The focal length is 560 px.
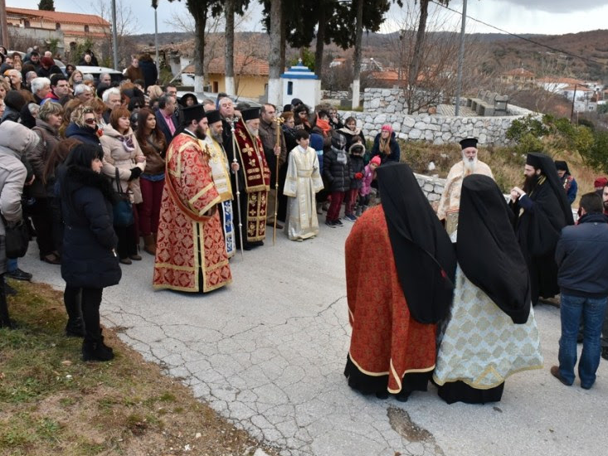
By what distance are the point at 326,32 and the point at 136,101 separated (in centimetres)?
1721

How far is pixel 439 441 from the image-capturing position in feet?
12.6

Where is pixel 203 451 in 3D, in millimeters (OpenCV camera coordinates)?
(-637, 1429, 3688)

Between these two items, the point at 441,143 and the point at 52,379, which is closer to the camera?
the point at 52,379

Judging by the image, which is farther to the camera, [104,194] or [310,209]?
[310,209]

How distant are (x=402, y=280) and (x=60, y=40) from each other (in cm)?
4586

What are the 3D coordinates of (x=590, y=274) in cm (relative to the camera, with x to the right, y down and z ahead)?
(225, 36, 426)

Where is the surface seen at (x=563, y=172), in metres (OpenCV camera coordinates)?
(3.25, -0.70, 6.82)

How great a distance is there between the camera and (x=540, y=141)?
17.4 metres

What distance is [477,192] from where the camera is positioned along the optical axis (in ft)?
12.0

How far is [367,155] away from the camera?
10.6 metres

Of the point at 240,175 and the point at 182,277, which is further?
the point at 240,175

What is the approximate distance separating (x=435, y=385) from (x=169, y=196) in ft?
11.0

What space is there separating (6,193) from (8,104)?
2.71 metres

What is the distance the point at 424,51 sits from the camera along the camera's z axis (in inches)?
792

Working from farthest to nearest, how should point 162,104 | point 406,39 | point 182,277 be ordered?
point 406,39 > point 162,104 > point 182,277

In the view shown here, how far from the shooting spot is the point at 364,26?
76.9ft

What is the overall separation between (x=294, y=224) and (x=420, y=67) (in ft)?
43.6

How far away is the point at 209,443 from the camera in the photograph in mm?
3764

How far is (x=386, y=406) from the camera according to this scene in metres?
4.20

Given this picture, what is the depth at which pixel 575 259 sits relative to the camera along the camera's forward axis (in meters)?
4.31

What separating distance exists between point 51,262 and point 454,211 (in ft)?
15.9

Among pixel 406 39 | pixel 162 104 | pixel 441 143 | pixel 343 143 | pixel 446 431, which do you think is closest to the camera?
pixel 446 431
